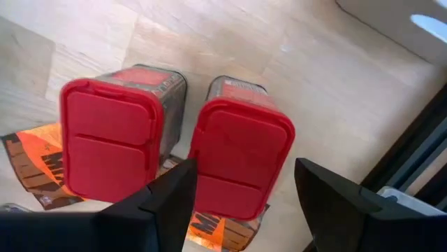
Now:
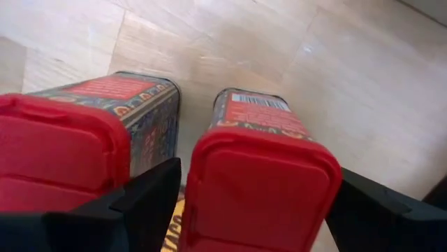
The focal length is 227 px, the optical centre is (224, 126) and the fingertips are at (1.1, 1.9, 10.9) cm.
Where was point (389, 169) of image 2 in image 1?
[347, 144]
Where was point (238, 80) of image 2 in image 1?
[229, 72]
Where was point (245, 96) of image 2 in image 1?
[235, 82]
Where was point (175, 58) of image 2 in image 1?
[179, 54]
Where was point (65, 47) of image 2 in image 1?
[87, 42]
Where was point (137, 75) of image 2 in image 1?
[153, 68]
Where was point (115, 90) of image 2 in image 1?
[146, 78]
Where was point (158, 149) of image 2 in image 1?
[170, 124]
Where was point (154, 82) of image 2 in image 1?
[169, 74]
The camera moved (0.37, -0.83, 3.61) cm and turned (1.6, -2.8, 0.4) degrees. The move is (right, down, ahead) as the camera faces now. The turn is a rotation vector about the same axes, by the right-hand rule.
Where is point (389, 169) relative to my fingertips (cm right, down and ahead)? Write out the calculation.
Same point in image 1: (347, 144)
Lens distortion: small
Corrected for the turn = (347, 144) rotated by (-1.6, 2.8, -0.4) degrees = (362, 150)
Disparity in x = 362 - 389 = -27 px
Pixels from centre = 362 - 224 = 138 px
Depth = (focal length * move right - pixels from centre * move ahead) / disparity = (227 * 0.37 - 138 * 3.61) / (-27) = (83.99 - 498.18) / (-27) = -414.19 / (-27) = 15.3 cm
Right of the camera: about 11.3 cm
Down from the camera: about 2.9 cm
Offset = (right, down, depth) - fingertips = (11.3, 2.9, 15.3) - (1.1, 1.9, 10.9) = (10.2, 1.0, 4.4) cm
Between the fingers? no
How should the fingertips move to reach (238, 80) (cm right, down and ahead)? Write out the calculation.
Same point in image 1: (229, 72)
Lens distortion: small
Corrected for the turn = (229, 72) rotated by (-1.6, 2.8, -0.4) degrees = (240, 78)
Disparity in x = 240 - 238 = 2 px, too small to triangulate
Depth by eye: about 13.9 cm
Right of the camera = (x - centre x) * depth / focal length = (238 - 224) * 13.9 / 227 = 0.9 cm
Down from the camera = (y - centre y) * depth / focal length = (80 - 126) * 13.9 / 227 = -2.8 cm
Offset = (right, down, depth) - fingertips = (0.9, -2.8, 13.9) - (1.1, 1.9, 10.9) = (-0.2, -4.7, 3.0) cm
Between the fingers? no
